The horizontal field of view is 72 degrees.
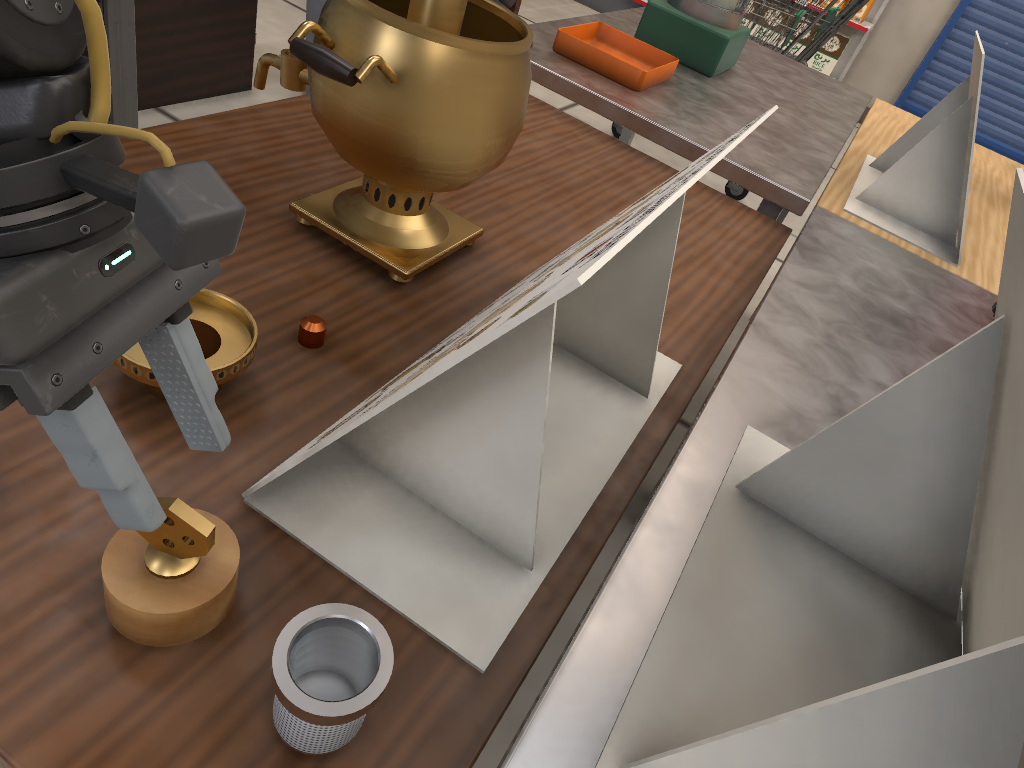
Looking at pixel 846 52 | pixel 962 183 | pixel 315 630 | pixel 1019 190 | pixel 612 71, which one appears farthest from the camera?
pixel 846 52

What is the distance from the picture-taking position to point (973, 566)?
46.8 centimetres

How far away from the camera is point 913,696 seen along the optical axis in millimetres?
247

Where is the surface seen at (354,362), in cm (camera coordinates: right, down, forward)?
(-13.3, -1.8, 59.9)

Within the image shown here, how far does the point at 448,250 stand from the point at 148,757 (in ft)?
1.71

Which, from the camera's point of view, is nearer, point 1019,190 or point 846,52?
point 1019,190

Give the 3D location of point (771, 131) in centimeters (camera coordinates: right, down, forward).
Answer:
(50.3, -48.9, 137.3)

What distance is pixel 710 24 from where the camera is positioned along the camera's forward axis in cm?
152.6

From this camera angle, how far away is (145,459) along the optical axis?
46.7cm

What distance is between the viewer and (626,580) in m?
0.45

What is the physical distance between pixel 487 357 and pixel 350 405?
0.18 metres

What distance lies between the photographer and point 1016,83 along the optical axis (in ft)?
15.44

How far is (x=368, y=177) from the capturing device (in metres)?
0.71

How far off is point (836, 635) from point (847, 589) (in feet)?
0.15

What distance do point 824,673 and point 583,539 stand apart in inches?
7.02

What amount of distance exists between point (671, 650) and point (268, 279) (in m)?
0.47

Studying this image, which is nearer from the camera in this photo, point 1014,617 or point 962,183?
point 1014,617

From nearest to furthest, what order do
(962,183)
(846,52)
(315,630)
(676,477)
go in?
(315,630) → (676,477) → (962,183) → (846,52)

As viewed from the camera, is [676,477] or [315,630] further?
[676,477]

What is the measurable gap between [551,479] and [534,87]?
3413 mm

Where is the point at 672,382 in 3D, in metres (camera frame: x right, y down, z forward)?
(0.163, -0.002, 0.720)

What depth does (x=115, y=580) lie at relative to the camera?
0.37m

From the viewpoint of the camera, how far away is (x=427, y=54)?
1.853 ft
